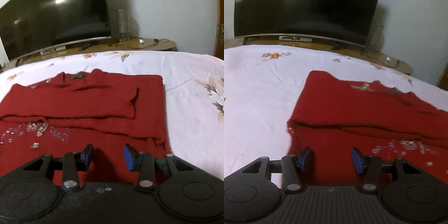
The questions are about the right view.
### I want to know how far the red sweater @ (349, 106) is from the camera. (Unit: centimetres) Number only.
23.1

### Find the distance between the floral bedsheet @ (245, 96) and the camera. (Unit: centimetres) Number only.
21.5

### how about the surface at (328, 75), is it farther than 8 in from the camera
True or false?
true

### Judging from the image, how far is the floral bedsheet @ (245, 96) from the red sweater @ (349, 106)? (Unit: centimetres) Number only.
20.8

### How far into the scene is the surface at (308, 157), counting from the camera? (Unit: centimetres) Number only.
12.7

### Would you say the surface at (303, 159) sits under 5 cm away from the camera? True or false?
false

